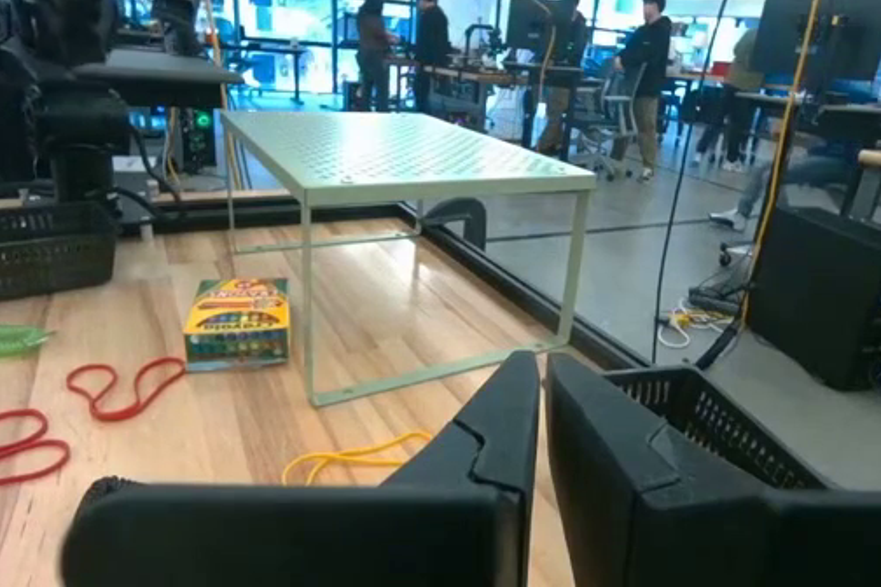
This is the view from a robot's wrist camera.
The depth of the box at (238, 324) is 430 mm.
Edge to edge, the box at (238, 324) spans 73 mm.
